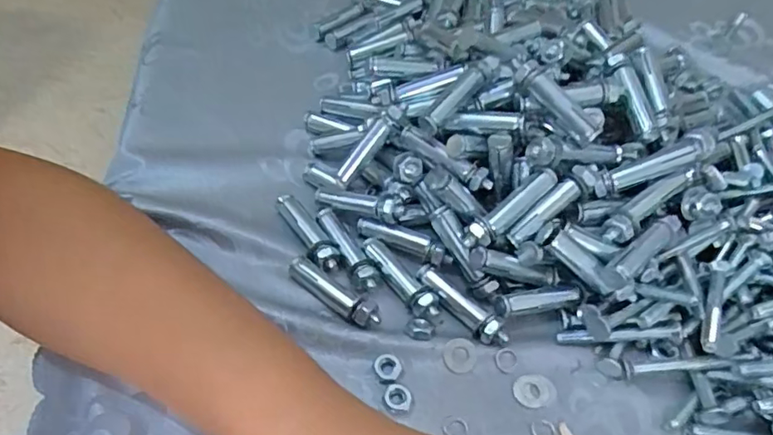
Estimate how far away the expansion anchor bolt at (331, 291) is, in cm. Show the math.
Edges: (289, 265), (378, 324)
Real size: about 5.4 cm
Size in the image = sqrt((378 - 289)^2 + (324 - 265)^2) = 107 px
Focal length: about 560 px
Distance = focal length * real size / size in the image = 560 * 5.4 / 107 = 28.3 cm
